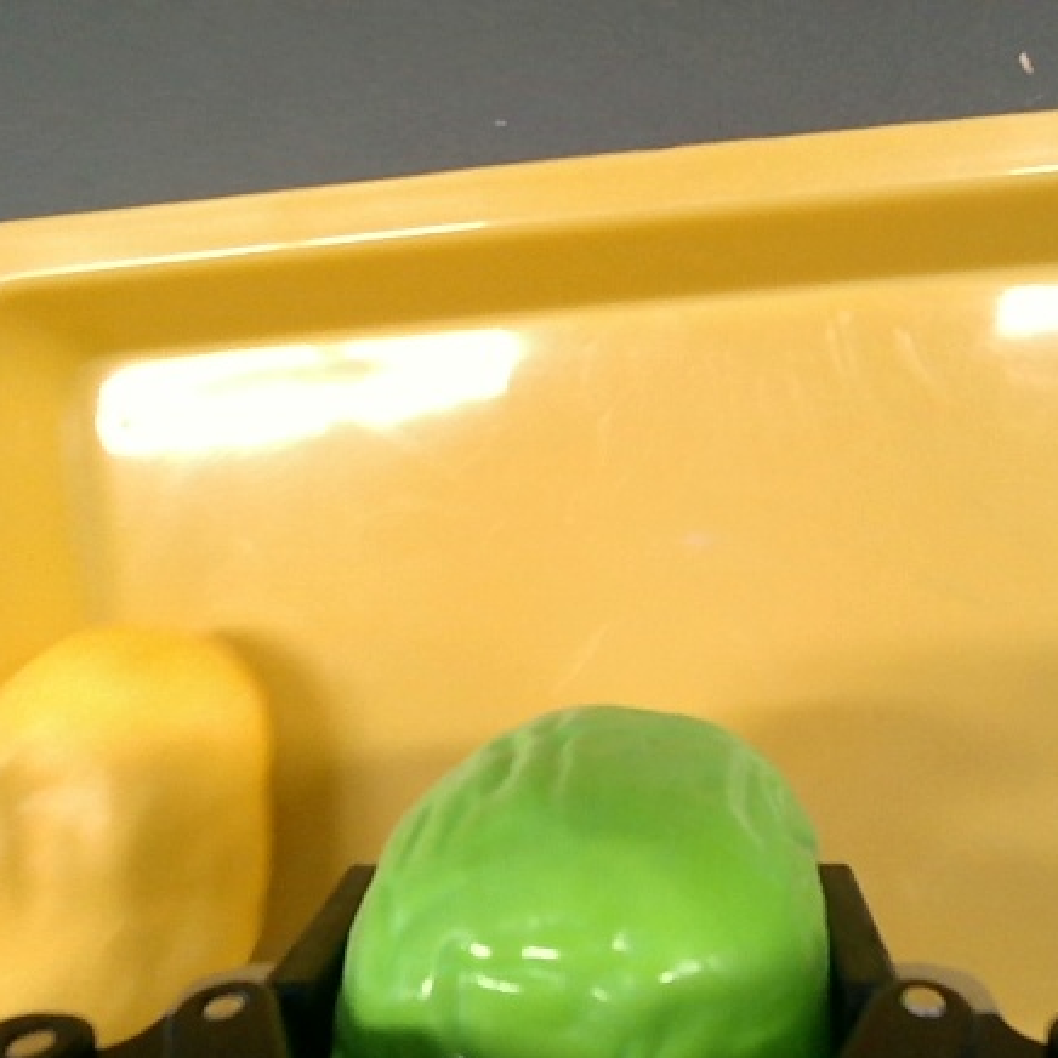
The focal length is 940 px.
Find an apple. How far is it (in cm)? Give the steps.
Location: (578, 937)
Endpoints: (350, 935), (828, 935)
Apparent size = 828 - 350 = 478 px
Actual size ≈ 6.7 cm
Depth = focal length · actual size / apparent size = 940 · 6.7 / 478 = 13.2 cm
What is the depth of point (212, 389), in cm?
23.3
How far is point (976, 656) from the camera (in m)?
0.225
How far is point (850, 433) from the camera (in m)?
0.223
